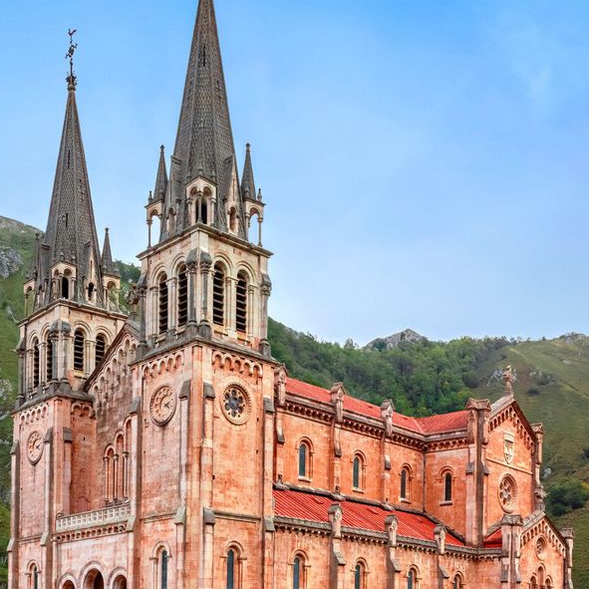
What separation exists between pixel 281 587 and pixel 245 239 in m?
15.4

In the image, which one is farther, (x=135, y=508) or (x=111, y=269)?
(x=111, y=269)

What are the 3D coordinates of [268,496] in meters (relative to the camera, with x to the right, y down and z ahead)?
(-1.11, 8.56, 41.02)

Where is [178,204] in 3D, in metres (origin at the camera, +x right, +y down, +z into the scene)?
(-5.12, -3.94, 44.62)

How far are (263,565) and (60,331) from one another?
16787 mm

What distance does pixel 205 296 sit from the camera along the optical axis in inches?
1658

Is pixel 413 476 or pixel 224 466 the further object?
pixel 413 476

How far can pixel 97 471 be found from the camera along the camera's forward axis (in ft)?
157

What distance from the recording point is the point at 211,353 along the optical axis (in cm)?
4140

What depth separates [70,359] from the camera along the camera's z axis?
49.4 meters

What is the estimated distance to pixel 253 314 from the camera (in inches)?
1737

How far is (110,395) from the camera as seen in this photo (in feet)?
156

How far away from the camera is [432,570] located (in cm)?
4883

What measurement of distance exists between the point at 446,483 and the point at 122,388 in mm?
19837

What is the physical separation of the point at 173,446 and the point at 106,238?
16.5 m

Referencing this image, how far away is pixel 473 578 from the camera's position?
5153 cm

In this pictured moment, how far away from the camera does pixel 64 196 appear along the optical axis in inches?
2061

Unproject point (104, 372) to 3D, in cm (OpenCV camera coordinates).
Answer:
(-924, 382, 4817)

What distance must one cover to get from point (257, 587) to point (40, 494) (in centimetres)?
1407

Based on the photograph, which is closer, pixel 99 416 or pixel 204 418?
pixel 204 418

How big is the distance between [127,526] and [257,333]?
10.1 m
